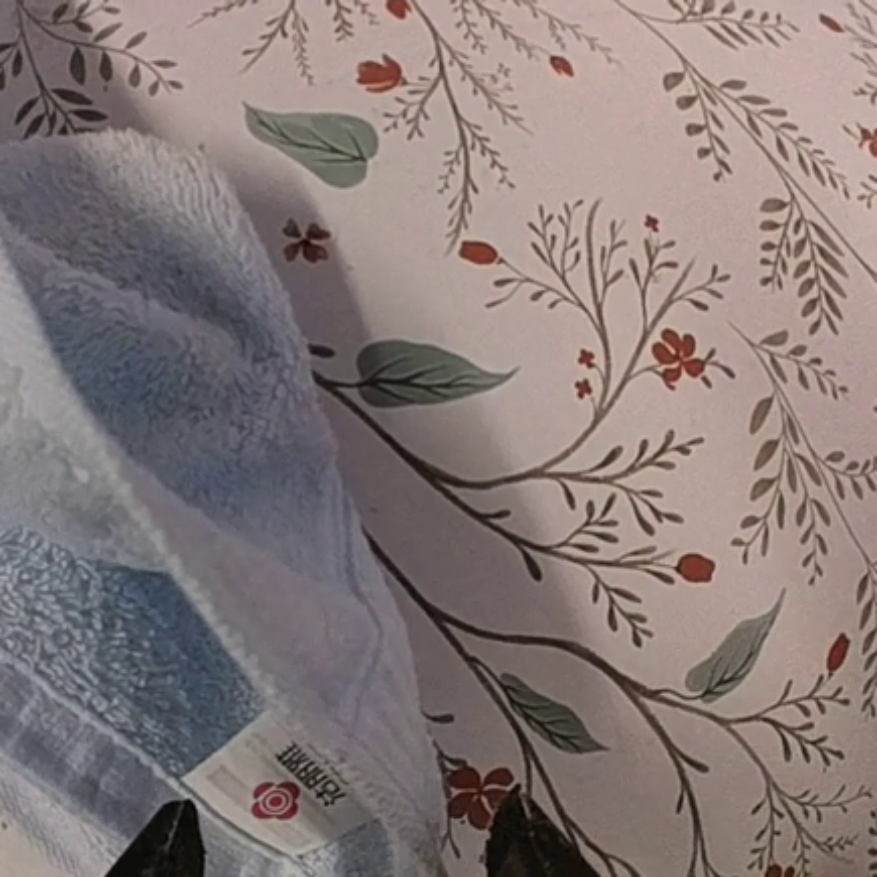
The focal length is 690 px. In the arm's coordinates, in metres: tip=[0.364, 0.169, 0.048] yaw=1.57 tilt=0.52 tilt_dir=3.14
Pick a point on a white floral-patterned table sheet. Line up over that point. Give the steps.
White floral-patterned table sheet: pixel (628, 261)
Spot straight below the gripper: (346, 749)
Offset right in the image ≈ 0.067 m
Offset up in the image ≈ 0.104 m
Image right, in the arm's axes = (cos(yaw), sin(yaw)) = (cos(1.57), sin(1.57)) = (0.001, 1.000)
Image up, in the arm's axes = (-sin(yaw), cos(yaw)) = (-1.000, 0.001)
Move = offset right × image right + offset up × image up = 0.067 × (0.001, 1.000) + 0.104 × (-1.000, 0.001) = (-0.104, 0.067) m
Goal = tip + move = (0.364, 0.169) + (-0.104, 0.067) = (0.260, 0.236) m
Distance to move = √((-0.104)² + 0.067²) = 0.124 m
Already lined up (within 0.02 m)? 0.124 ≥ 0.02, so no
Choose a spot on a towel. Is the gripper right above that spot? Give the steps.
Towel: pixel (113, 331)
Spot straight below the gripper: (346, 749)
Offset right in the image ≈ -0.036 m
Offset up in the image ≈ 0.078 m
Image right, in the arm's axes = (cos(yaw), sin(yaw)) = (cos(1.57), sin(1.57)) = (0.001, 1.000)
Image up, in the arm's axes = (-sin(yaw), cos(yaw)) = (-1.000, 0.001)
Move = offset right × image right + offset up × image up = -0.036 × (0.001, 1.000) + 0.078 × (-1.000, 0.001) = (-0.078, -0.036) m
Goal = tip + move = (0.364, 0.169) + (-0.078, -0.036) = (0.286, 0.133) m
Distance to move = √((-0.078)² + (-0.036)²) = 0.086 m
Lined up (within 0.02 m)? 0.086 ≥ 0.02, so no
